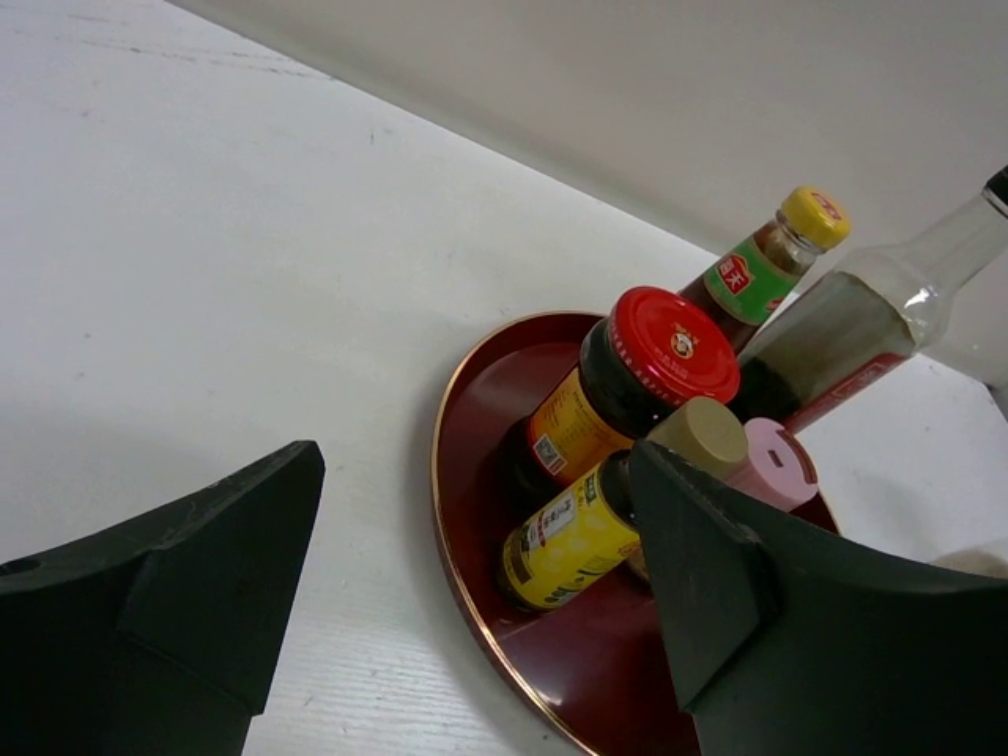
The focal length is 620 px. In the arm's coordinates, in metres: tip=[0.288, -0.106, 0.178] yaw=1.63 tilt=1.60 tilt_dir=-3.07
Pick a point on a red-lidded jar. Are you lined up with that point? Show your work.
Red-lidded jar: pixel (655, 355)
Going straight down, the gripper lands at: (310, 654)
Error right in the picture ~ 0.093 m
Error up in the picture ~ 0.092 m
Picture right, in the arm's axes = (cos(yaw), sin(yaw)) = (cos(1.63), sin(1.63)) = (-0.059, 0.998)
Picture up, in the arm's axes = (-sin(yaw), cos(yaw)) = (-0.998, -0.059)
Move = error right * picture right + error up * picture up = 0.093 * (-0.059, 0.998) + 0.092 * (-0.998, -0.059) = (-0.097, 0.087) m
Goal = tip + move = (0.288, -0.106) + (-0.097, 0.087) = (0.191, -0.019) m
Distance to move = sqrt((-0.097)**2 + 0.087**2) = 0.130 m
Lined up (within 0.02 m)? 0.130 >= 0.02, so no
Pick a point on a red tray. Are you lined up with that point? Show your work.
Red tray: pixel (586, 662)
Going straight down, the gripper lands at: (310, 654)
Error right in the picture ~ 0.137 m
Error up in the picture ~ 0.013 m
Picture right, in the arm's axes = (cos(yaw), sin(yaw)) = (cos(1.63), sin(1.63)) = (-0.059, 0.998)
Picture up, in the arm's axes = (-sin(yaw), cos(yaw)) = (-0.998, -0.059)
Move = error right * picture right + error up * picture up = 0.137 * (-0.059, 0.998) + 0.013 * (-0.998, -0.059) = (-0.021, 0.136) m
Goal = tip + move = (0.288, -0.106) + (-0.021, 0.136) = (0.267, 0.030) m
Distance to move = sqrt((-0.021)**2 + 0.136**2) = 0.138 m
Lined up (within 0.02 m)? 0.138 >= 0.02, so no
